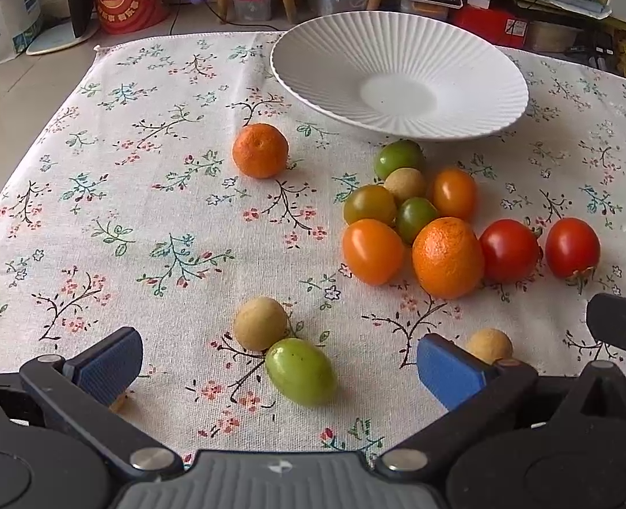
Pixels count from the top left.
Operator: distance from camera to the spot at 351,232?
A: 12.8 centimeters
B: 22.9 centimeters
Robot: B
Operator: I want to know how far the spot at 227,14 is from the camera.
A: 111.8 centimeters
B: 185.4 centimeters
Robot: A
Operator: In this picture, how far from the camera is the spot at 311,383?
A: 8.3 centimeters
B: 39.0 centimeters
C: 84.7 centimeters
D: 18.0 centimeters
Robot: D
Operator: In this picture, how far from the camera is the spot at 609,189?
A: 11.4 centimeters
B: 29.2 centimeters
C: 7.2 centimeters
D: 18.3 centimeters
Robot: B
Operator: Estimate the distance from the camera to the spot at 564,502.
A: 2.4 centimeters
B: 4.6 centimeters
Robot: B
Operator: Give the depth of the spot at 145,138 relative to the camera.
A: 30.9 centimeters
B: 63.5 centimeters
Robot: A
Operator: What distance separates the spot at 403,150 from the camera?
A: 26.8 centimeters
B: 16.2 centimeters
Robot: A
